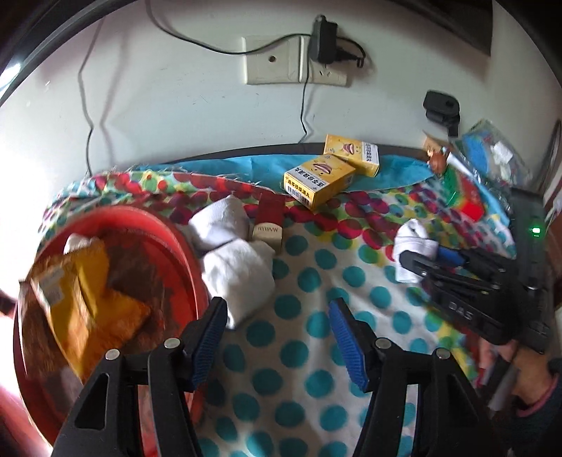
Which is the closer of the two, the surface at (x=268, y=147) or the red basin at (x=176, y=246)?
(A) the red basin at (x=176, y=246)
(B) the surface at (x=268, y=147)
(A) the red basin at (x=176, y=246)
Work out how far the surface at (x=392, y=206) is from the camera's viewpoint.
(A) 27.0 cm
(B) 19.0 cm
(A) 27.0 cm
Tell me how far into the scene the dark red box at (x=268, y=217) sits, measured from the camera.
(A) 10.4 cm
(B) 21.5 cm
(B) 21.5 cm
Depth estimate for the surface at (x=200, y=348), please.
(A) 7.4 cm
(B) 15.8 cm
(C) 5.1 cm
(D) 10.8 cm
(A) 7.4 cm
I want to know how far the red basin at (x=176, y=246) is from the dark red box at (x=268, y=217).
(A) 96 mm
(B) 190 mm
(A) 96 mm
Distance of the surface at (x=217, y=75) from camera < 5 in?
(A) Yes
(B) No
(B) No
